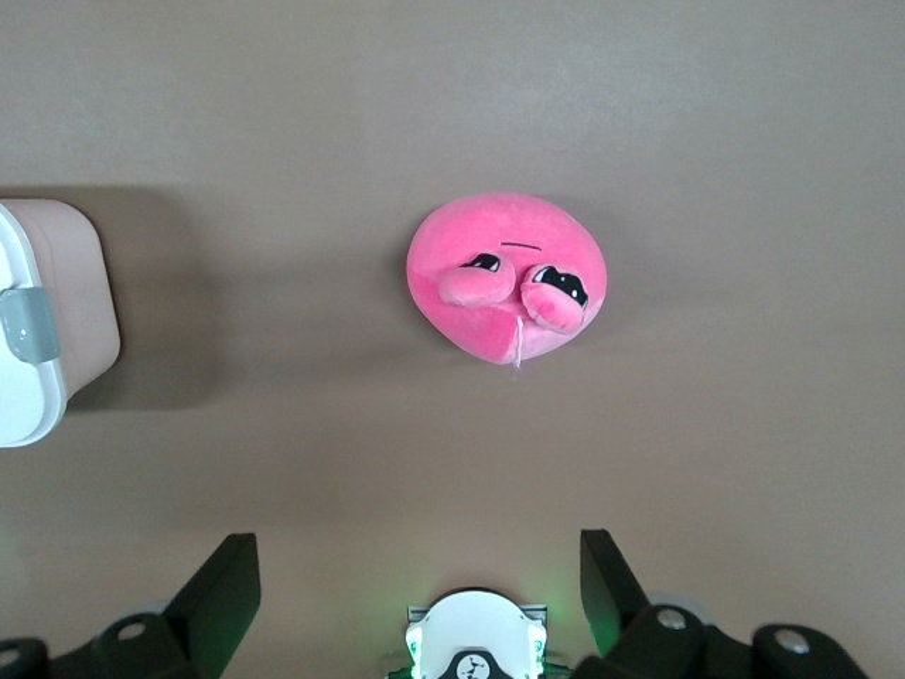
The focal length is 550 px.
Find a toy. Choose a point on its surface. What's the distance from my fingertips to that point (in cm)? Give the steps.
Where the fingertips would meet: pixel (420, 541), depth ~ 16.4 cm
Toy: pixel (506, 277), depth ~ 41.3 cm
Forward = object depth - fingertip depth = 41.3 - 16.4 = 24.9 cm
Right of the fingertips ~ 4.9 cm
Down from the fingertips ~ -10.8 cm
Straight-line distance = sqrt(forward**2 + right**2 + down**2) = sqrt(24.9**2 + 4.9**2 + (-10.8)**2) = 27.6 cm
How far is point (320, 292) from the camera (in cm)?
59.8
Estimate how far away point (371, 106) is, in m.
0.538
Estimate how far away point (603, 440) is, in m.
0.644
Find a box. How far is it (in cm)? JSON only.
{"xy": [48, 333], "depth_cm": 45.4}
